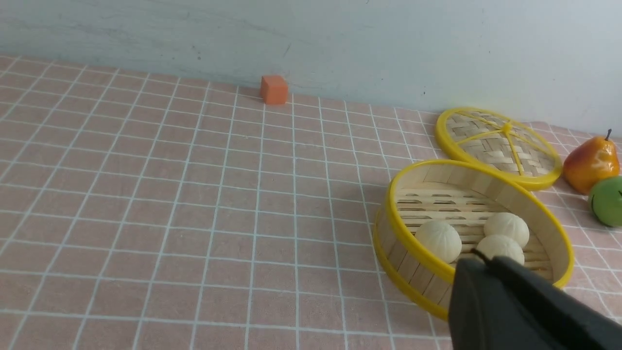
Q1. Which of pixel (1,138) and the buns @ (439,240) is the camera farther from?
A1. pixel (1,138)

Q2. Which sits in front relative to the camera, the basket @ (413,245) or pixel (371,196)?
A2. the basket @ (413,245)

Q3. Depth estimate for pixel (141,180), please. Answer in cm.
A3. about 53.9 centimeters

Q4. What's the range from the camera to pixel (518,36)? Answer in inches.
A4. about 29.2 inches

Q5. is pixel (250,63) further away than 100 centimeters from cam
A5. no

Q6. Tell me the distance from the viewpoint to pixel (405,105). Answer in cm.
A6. about 81.6 centimeters

